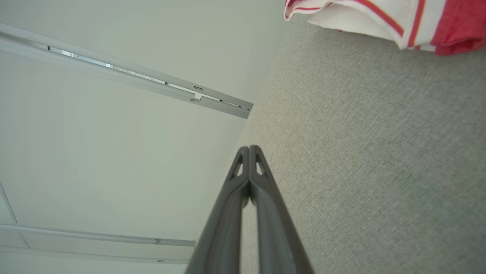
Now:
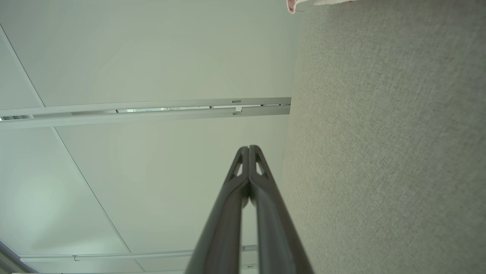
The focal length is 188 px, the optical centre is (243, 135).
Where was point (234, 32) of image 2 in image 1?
[217, 19]
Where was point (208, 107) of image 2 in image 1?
[163, 82]
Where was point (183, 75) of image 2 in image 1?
[148, 38]
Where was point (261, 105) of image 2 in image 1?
[220, 100]
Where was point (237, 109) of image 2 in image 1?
[197, 96]
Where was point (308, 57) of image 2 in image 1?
[282, 69]
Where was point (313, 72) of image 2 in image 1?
[284, 84]
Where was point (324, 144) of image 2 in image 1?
[274, 151]
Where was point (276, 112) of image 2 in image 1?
[234, 113]
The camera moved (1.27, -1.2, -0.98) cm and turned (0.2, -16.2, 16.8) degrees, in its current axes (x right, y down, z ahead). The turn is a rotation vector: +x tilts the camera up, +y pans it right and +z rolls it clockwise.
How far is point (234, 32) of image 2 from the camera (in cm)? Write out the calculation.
In image 1: (217, 19)
Lens distortion: small
Without the rotation = (217, 19) rotated by (-0.2, 16.2, -16.8) degrees = (238, 27)
Parallax in y = 27 − 32 = -5 px, too small to triangulate
Depth ≈ 61.2 cm
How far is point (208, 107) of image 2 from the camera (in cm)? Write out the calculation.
In image 1: (163, 82)
Lens distortion: small
Without the rotation = (163, 82) rotated by (-0.2, 16.2, -16.8) degrees = (209, 103)
Parallax in y = 103 − 107 = -4 px, too small to triangulate
Depth ≈ 72.3 cm
